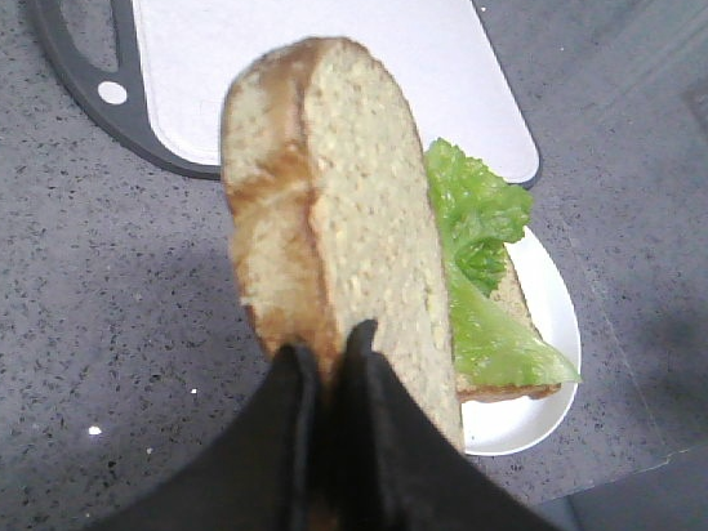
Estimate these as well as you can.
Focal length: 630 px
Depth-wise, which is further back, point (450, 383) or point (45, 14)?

point (45, 14)

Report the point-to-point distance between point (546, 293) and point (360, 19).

approximately 9.6 inches

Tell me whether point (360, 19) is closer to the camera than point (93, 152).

no

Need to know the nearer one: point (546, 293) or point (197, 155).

point (197, 155)

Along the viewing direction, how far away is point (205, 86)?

approximately 14.9 inches

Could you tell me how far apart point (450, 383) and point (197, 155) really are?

approximately 8.9 inches

